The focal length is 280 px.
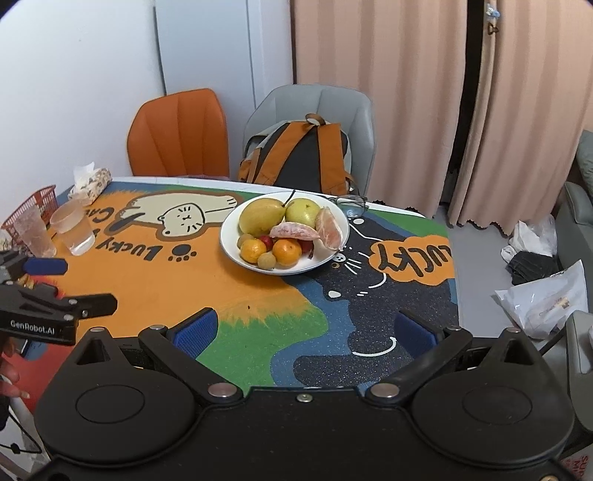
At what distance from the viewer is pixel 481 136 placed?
1.240m

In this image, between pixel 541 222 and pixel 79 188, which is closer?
pixel 79 188

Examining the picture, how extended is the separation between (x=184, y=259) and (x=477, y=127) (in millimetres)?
1548

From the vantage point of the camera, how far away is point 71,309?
0.462 feet

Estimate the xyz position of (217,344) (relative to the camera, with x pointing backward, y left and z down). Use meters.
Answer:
(-0.329, 0.112, 0.129)

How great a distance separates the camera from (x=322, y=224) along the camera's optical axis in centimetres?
40.9

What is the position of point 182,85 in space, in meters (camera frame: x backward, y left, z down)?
(-1.070, 0.580, -0.760)

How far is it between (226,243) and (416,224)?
350 mm

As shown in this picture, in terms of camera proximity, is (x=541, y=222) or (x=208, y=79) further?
(x=541, y=222)

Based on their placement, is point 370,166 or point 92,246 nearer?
point 92,246

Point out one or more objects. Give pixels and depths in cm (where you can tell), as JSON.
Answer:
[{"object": "basket", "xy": [39, 202]}, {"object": "white bowl", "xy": [322, 257]}, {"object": "fruit", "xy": [281, 232], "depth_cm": 40.3}, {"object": "yellow pear", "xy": [259, 215], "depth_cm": 43.5}, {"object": "green-yellow apple", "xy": [302, 211], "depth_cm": 43.3}]

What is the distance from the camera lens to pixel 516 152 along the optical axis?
120.6cm

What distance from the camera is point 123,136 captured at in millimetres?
975

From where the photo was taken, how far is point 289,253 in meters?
0.401

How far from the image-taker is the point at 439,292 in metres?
0.382

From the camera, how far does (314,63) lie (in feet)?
4.237

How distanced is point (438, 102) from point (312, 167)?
3.307 feet

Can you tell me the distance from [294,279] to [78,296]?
0.986 feet
